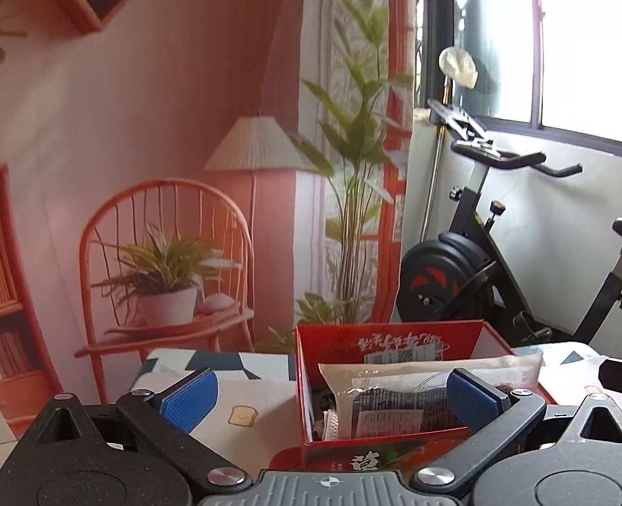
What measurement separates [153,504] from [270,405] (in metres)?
0.520

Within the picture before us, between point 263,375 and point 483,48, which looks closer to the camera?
point 263,375

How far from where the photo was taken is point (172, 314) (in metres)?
0.788

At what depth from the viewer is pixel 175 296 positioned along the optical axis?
78.3 centimetres

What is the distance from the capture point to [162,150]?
0.678 metres

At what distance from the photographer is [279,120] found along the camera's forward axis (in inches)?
31.24

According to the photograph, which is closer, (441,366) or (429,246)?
(441,366)

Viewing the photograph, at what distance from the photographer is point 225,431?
0.462 metres

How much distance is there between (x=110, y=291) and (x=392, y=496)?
792 mm

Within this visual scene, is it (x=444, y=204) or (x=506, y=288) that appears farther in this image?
(x=444, y=204)

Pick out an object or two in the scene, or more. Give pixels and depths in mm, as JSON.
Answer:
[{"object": "white patterned cloth", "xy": [242, 416], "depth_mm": 498}, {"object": "red cardboard box", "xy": [333, 456], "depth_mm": 304}, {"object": "exercise bike", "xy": [504, 270], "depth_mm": 1071}]

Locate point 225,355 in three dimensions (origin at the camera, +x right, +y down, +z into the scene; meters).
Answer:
(-0.168, 0.197, 0.664)

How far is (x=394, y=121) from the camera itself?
0.970 m

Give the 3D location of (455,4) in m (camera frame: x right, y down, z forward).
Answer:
(0.732, -1.355, 1.444)

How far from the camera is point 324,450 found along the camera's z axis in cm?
30.0

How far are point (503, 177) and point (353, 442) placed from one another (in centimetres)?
134.2

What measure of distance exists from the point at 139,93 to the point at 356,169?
0.589m

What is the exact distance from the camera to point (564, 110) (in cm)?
113.1
